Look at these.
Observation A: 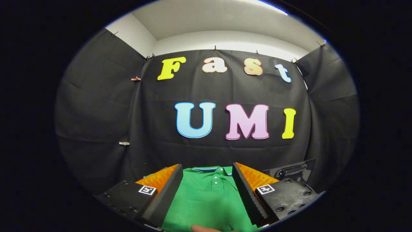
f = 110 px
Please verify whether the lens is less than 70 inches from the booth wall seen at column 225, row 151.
yes
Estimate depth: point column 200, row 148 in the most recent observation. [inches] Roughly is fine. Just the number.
31
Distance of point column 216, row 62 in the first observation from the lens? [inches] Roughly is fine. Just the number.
34
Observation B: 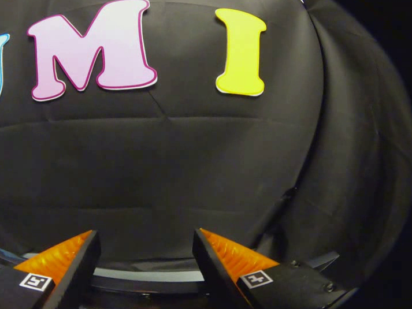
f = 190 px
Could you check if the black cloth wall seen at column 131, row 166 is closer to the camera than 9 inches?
no
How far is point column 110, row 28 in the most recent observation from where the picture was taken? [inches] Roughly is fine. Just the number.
12
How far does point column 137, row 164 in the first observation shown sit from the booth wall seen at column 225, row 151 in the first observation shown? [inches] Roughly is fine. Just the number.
35
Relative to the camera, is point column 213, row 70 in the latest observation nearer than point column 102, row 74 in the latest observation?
no
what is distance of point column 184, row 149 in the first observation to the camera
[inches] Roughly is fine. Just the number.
32
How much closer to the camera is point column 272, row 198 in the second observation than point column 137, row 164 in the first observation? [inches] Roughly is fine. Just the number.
4
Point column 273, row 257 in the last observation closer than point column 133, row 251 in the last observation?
no
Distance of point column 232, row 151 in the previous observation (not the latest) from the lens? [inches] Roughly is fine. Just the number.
30
